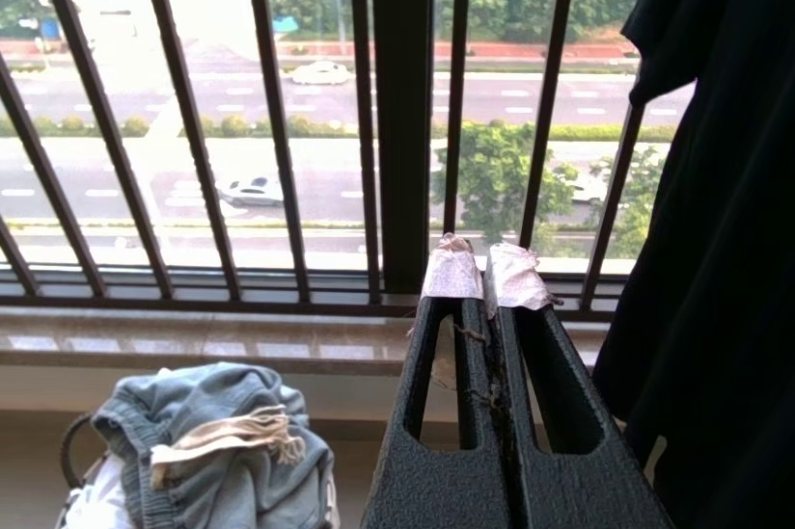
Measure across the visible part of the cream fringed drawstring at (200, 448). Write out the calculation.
Physical size ≈ 16.8 cm
Edges: (151, 458), (289, 432)
Size in pixels = √((289 - 151)² + (458 - 432)²) = 140 px
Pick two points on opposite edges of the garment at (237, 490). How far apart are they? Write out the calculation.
Physical size ≈ 24.9 cm
Edges: (126, 501), (332, 481)
Size in pixels = √((332 - 126)² + (501 - 481)²) = 207 px
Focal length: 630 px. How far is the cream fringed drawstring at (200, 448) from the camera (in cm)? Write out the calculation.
Depth = focal length × physical size / size in pixels = 630 × 16.8 / 140 = 75.6 cm
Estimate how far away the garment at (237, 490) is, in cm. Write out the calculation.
Depth = focal length × physical size / size in pixels = 630 × 24.9 / 207 = 75.8 cm
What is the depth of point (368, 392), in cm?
129.0
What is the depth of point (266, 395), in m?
0.825
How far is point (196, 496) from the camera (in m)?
0.740
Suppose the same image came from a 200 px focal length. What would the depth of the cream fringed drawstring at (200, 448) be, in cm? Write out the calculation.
Depth = focal length × physical size / size in pixels = 200 × 16.8 / 140 = 24.0 cm
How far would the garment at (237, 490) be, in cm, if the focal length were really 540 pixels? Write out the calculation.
Depth = focal length × physical size / size in pixels = 540 × 24.9 / 207 = 65.0 cm
